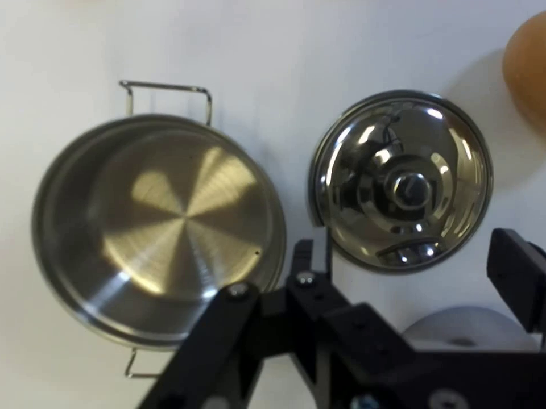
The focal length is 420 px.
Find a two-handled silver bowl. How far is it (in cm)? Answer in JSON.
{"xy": [168, 215], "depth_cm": 19.3}
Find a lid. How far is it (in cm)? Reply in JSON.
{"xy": [401, 181], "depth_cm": 17.3}
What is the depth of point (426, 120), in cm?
17.5
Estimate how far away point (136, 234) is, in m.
0.19
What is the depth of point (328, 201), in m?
0.18
